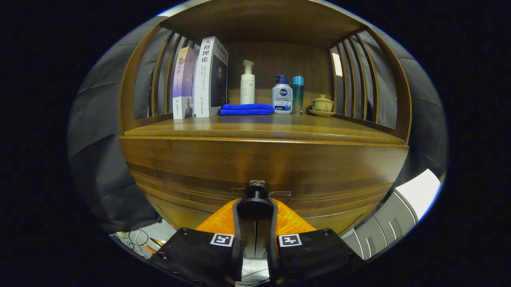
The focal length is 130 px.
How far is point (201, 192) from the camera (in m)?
0.164
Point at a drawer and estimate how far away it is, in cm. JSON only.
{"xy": [263, 181], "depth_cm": 14.9}
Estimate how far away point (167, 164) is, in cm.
15.3
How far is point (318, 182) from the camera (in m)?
0.147
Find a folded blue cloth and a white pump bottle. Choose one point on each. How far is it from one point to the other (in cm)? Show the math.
Folded blue cloth: at (246, 109), depth ~ 30.1 cm
White pump bottle: at (247, 83), depth ~ 32.6 cm
Offset across the image ~ 10.4 cm
Depth offset = 32.6 - 30.1 = 2.5 cm
Total distance = sqrt(offset across the image**2 + depth offset**2) = sqrt(10.4**2 + 2.5**2) = 10.7 cm
